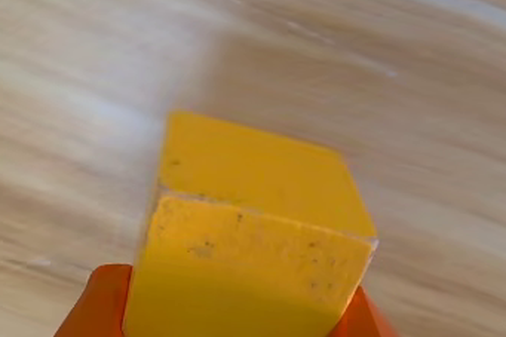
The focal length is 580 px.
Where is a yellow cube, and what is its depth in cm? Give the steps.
Pixel: (248, 269)
Opposite edges: (145, 234), (357, 285)
Span in the image = √((357 - 145)² + (285 - 234)²) = 218 px
Physical span ≈ 4.1 cm
Depth = focal length · physical span / span in the image = 580 · 4.1 / 218 = 10.9 cm
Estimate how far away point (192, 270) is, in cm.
11.0
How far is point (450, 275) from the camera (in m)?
0.19
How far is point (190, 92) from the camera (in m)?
0.17
